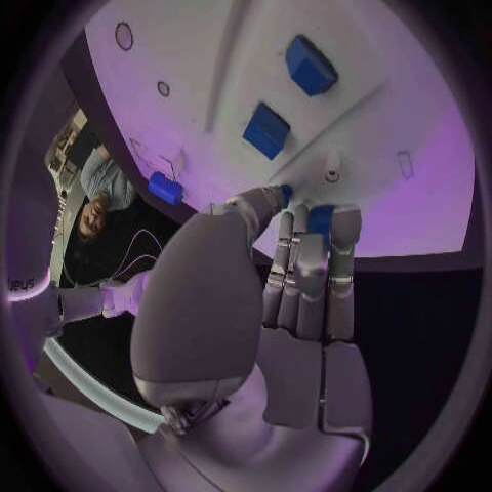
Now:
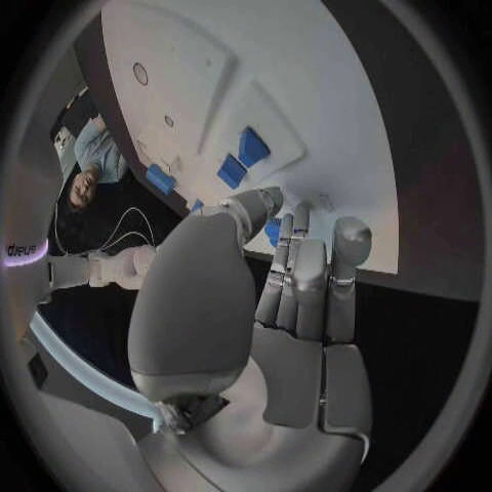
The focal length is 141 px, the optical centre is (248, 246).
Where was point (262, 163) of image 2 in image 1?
[320, 103]
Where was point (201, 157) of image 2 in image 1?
[212, 135]
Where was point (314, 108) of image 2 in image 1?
out of view
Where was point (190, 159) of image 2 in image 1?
[196, 145]
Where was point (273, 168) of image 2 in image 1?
[337, 111]
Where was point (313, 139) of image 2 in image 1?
[394, 62]
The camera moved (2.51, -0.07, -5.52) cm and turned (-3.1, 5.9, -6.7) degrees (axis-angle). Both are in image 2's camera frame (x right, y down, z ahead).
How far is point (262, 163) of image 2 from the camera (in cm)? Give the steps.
Same point in image 1: (320, 103)
Lens distortion: too large to triangulate
Depth by eye ≈ 10.7 cm
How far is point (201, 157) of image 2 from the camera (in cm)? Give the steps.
Same point in image 1: (212, 135)
Lens distortion: too large to triangulate
Depth by eye ≈ 15.7 cm
